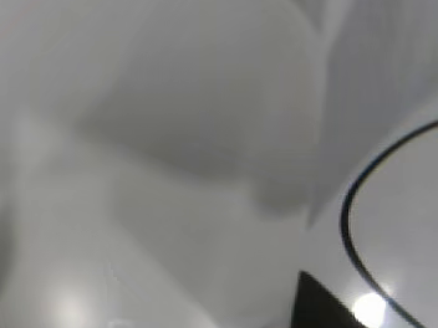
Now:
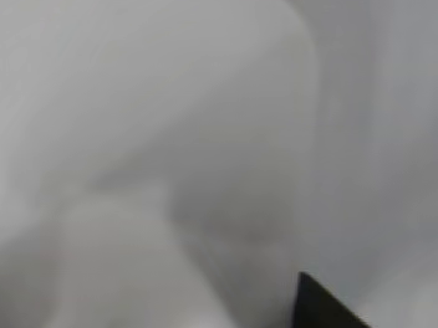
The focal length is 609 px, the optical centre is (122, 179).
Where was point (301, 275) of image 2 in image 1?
on the gripper
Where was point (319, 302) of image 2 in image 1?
on the gripper
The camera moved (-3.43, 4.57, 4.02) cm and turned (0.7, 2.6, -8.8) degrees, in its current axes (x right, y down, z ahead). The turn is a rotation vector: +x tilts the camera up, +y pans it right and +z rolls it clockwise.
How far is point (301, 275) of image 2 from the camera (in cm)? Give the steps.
In image 1: it moves with the camera, so can't triangulate
Estimated depth ≈ 11.2 cm
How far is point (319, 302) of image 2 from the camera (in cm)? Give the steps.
In image 1: it moves with the camera, so can't triangulate
Estimated depth ≈ 10.0 cm
